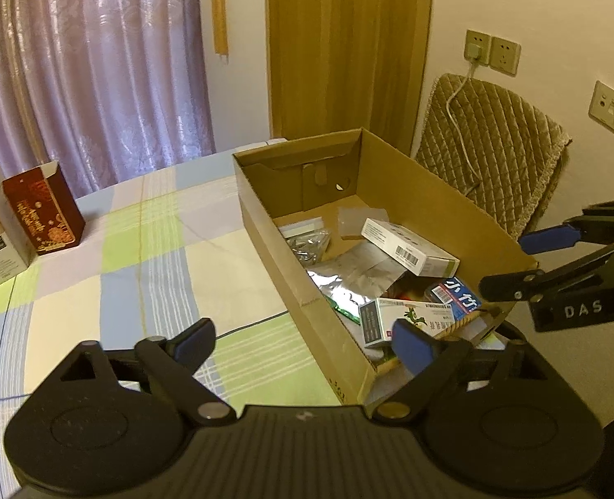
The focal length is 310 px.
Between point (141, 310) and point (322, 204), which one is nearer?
point (141, 310)

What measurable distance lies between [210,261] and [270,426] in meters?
0.39

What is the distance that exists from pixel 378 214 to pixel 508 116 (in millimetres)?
453

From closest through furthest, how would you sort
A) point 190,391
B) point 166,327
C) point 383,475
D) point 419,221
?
point 383,475 → point 190,391 → point 166,327 → point 419,221

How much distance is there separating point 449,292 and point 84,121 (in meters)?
1.52

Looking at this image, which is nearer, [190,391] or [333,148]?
[190,391]

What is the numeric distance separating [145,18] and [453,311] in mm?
1476

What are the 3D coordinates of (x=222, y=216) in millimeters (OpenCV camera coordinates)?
(-140, -55, 494)

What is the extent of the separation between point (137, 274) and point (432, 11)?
0.98 m

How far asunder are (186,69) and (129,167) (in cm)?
56.1

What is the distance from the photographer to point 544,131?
1.552ft

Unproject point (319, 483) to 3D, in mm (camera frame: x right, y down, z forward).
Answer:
(2, 39, 41)

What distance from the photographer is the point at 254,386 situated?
292 mm

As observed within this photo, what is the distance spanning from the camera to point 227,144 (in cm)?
116.3

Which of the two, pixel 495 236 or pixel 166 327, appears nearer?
pixel 495 236

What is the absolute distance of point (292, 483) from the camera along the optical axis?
0.04 m

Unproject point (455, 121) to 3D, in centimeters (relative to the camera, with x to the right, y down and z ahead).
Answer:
(39.4, -33.8, 69.4)

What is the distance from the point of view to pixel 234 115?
37.25 inches

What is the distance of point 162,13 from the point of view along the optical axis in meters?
0.91

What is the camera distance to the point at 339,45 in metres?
0.62

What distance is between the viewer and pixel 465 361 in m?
0.08

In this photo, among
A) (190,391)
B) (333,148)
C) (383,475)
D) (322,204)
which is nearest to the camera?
(383,475)

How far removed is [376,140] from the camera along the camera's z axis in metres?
0.42
